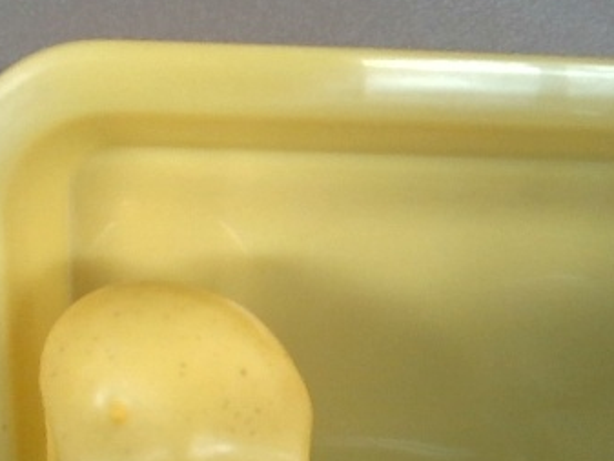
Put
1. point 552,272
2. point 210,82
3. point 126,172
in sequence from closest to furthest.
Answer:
point 210,82 → point 126,172 → point 552,272

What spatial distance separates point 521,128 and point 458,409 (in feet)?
0.256

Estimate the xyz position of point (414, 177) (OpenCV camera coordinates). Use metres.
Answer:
(0.027, -0.013, 0.186)

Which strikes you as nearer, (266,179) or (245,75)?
(245,75)

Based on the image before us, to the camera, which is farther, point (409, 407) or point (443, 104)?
point (409, 407)

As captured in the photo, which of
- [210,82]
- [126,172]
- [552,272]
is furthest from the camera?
[552,272]

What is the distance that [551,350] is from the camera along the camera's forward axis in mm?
200

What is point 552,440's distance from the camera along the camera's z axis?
20.5 cm

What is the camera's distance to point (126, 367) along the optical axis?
128 mm

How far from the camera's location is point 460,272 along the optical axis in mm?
192

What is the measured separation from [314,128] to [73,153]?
0.058m

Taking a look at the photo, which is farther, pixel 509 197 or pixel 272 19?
pixel 509 197

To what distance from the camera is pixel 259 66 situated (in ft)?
0.498

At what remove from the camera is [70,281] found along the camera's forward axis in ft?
0.583

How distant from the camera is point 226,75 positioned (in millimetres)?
152

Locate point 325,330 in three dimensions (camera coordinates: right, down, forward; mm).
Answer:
(5, 27, 190)

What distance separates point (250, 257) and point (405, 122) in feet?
0.167

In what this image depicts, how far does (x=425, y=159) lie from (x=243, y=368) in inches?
3.13

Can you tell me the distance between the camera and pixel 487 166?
188 millimetres

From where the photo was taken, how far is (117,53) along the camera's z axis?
0.145m

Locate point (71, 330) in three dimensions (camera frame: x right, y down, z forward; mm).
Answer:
(-46, 20, 134)

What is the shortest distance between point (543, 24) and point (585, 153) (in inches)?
1.33

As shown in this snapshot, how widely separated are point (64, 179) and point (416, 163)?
88 mm
